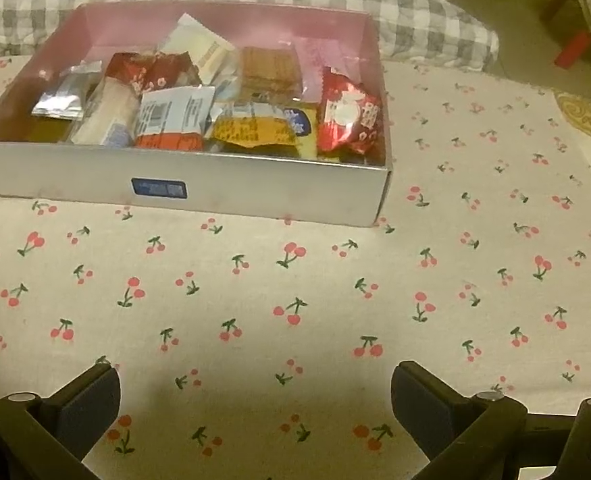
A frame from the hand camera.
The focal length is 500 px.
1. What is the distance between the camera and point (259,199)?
27.5 cm
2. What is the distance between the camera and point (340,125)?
27.6 cm
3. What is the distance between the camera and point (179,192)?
27.5 cm
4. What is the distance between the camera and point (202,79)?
35.0 cm
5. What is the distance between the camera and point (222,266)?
26.3 cm
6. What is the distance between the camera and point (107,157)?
25.8 cm
